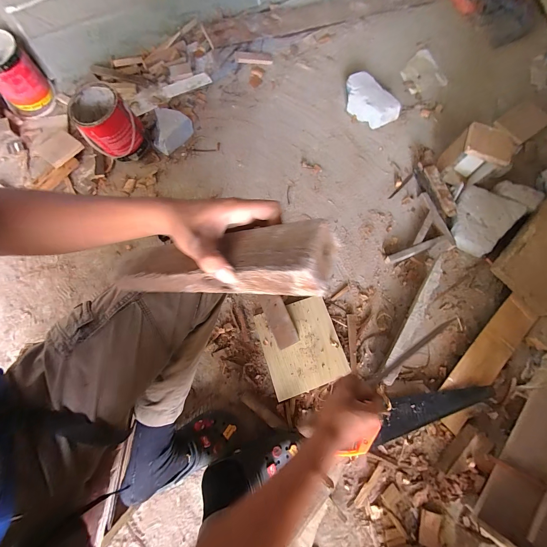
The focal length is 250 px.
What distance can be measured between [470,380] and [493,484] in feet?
0.745

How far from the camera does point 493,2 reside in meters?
1.161

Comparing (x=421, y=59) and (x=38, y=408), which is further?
(x=421, y=59)

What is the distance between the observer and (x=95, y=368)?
0.391 m

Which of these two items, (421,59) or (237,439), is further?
(421,59)

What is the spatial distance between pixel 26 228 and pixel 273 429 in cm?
60.9

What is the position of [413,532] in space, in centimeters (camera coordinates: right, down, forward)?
(32.2, 59.5, 58.3)

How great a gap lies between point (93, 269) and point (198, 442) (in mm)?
565

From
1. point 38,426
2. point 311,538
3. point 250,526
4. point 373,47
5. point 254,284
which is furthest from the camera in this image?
point 373,47

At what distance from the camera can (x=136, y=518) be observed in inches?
23.03

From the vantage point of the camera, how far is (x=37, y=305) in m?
0.714

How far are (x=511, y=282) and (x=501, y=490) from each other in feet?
1.681

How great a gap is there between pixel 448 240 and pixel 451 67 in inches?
31.89

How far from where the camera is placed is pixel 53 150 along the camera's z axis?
846 millimetres

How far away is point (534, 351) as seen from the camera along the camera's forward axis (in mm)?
713

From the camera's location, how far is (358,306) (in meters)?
0.744

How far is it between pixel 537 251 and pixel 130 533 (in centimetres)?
128.8

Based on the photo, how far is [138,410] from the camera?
1.572 feet

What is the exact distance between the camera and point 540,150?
0.928 metres

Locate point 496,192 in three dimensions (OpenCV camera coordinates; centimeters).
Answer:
(72.0, -26.2, 81.9)

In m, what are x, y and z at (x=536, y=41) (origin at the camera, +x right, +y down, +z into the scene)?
(1.144, -1.007, 1.102)

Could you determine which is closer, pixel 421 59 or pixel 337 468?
pixel 337 468

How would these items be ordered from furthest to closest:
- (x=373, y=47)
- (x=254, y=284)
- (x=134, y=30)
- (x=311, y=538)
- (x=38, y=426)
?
(x=373, y=47)
(x=134, y=30)
(x=311, y=538)
(x=38, y=426)
(x=254, y=284)
